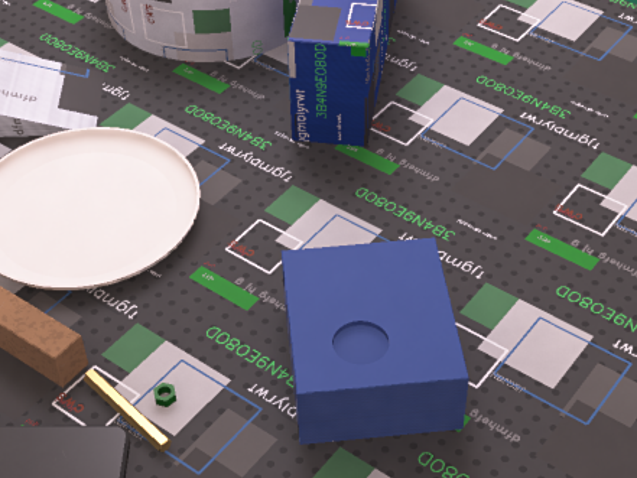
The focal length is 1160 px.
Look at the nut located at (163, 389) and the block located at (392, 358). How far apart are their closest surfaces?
Approx. 2.8 inches.

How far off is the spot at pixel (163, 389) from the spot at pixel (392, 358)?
Approx. 5.8 inches.

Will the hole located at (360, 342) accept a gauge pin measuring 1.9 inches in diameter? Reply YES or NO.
NO.

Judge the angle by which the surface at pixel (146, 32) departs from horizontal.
Approx. 89°.

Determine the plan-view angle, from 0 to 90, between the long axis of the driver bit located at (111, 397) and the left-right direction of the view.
Approx. 46°.

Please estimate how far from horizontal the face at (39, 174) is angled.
Approx. 1°.

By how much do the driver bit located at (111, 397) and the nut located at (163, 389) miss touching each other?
Approx. 0.5 inches.

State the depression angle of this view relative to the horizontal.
Approx. 45°.

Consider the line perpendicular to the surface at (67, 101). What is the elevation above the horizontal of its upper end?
Approx. 72°.

